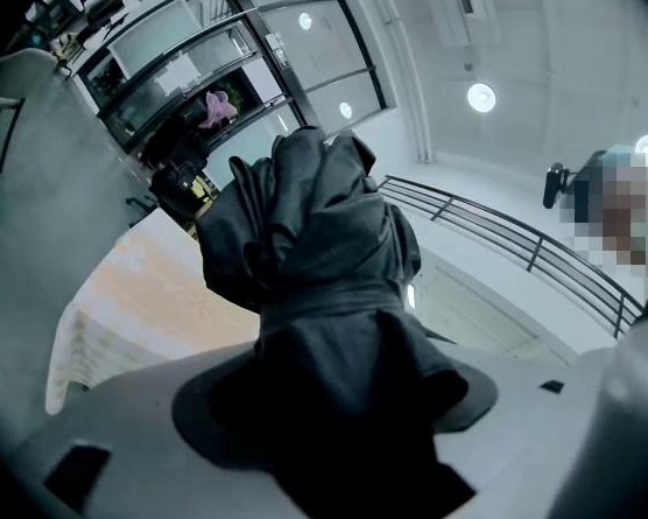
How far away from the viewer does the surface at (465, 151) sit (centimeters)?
236.9 cm.
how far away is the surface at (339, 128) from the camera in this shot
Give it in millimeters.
2773 mm.
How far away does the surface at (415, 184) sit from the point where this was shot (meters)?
2.768 m.
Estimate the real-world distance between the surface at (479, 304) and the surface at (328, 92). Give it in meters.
4.154 m.
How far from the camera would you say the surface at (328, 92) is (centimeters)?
233.6 cm.
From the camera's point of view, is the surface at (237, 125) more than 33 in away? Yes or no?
Yes.
